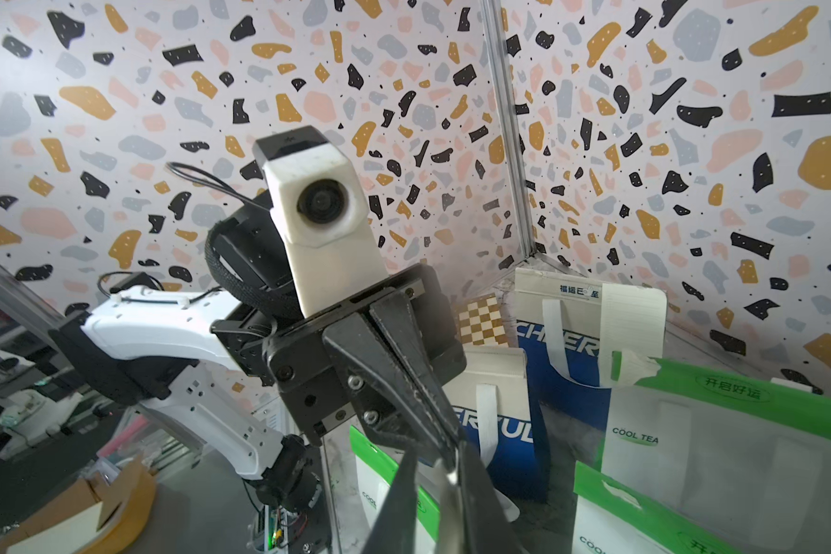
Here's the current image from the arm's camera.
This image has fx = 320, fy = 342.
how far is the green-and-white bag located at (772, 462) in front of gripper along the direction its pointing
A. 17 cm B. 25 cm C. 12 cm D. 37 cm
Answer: C.
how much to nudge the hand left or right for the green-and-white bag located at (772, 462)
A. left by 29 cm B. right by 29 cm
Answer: B.
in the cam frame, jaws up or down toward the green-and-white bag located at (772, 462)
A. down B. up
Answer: A.
